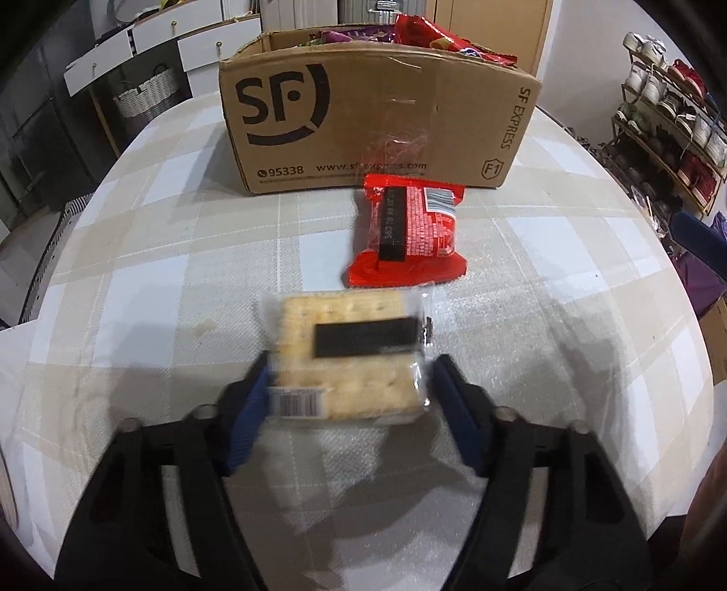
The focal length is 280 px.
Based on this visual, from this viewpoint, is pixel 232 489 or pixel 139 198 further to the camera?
pixel 139 198

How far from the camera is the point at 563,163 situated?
268 mm

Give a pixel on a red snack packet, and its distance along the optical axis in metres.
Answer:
(407, 237), 0.154 metres

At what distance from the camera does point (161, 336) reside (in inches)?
6.02

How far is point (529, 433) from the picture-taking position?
0.230ft

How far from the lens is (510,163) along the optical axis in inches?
7.36

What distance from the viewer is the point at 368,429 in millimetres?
127

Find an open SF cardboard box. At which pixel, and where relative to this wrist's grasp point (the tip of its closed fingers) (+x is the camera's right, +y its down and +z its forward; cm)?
(376, 122), offset (1.3, -14.0, 2.9)

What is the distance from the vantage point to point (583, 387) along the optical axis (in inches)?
5.06

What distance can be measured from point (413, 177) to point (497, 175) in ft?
0.243

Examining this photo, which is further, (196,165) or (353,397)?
(196,165)

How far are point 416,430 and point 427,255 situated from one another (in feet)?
0.310

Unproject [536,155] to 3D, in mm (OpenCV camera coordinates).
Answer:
(226, -162, 270)

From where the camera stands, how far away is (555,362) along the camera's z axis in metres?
0.140

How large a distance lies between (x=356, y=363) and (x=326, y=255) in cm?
8.4

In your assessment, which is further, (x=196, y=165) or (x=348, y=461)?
(x=196, y=165)

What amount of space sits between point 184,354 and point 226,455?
0.342 ft

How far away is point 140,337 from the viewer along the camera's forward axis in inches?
5.97

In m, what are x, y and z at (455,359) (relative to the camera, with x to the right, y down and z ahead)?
(0.055, 0.041, 0.145)

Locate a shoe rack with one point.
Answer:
(668, 108)
